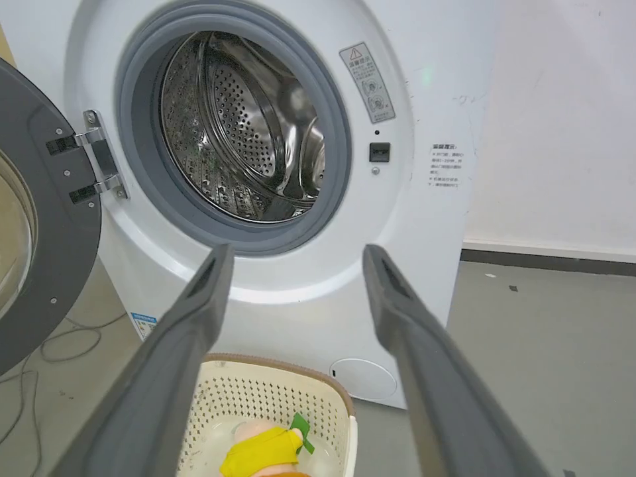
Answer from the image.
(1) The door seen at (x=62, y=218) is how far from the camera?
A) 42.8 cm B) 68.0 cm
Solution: A)
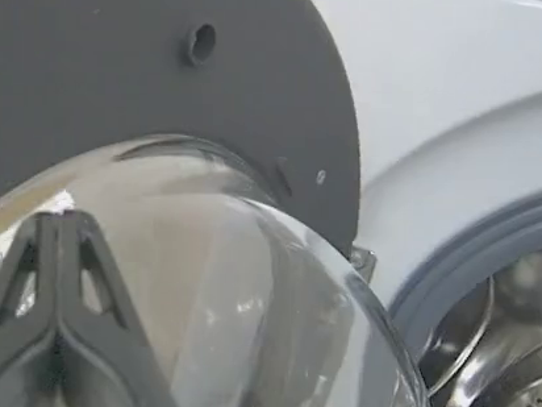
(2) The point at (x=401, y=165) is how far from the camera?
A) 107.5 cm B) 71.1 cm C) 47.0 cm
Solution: C)
